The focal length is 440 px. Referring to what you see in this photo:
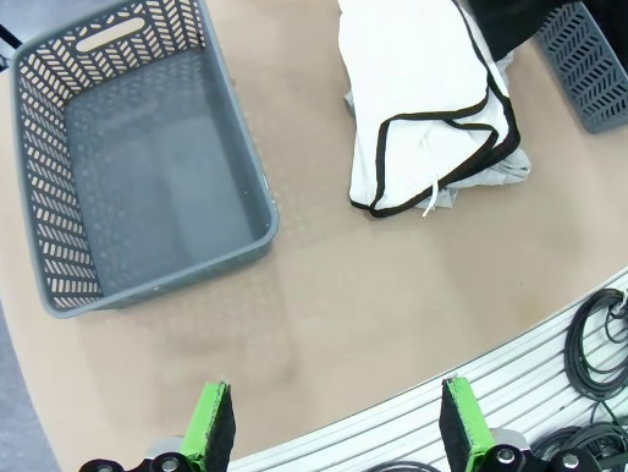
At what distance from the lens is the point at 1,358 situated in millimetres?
1235

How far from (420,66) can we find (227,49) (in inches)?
9.45

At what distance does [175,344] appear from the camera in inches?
17.87

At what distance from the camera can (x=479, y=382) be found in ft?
1.968

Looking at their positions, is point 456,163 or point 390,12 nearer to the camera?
point 456,163

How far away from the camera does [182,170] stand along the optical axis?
18.99 inches

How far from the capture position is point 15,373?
4.029ft

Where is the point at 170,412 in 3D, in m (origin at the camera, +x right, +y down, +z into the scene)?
(-0.159, 0.192, 0.440)

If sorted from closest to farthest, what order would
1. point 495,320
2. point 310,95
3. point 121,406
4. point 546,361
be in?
point 121,406 → point 495,320 → point 310,95 → point 546,361

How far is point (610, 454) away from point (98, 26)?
3.162 feet

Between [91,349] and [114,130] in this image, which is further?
[114,130]

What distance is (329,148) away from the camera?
0.501 meters

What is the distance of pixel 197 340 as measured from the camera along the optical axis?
1.495ft

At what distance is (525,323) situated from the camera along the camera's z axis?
47.4cm

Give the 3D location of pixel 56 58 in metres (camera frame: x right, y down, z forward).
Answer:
(-0.296, -0.207, 0.419)

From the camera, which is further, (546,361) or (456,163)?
(546,361)

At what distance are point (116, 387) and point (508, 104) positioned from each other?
1.810ft

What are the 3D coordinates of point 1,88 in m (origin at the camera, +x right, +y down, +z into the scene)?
(-0.453, -0.217, 0.500)

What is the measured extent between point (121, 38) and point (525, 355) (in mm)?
706

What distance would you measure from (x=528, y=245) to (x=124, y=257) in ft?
1.552

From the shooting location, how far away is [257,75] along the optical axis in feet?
1.689

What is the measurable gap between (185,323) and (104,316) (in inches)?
3.84

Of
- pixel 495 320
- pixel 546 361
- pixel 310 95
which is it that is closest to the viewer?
pixel 495 320
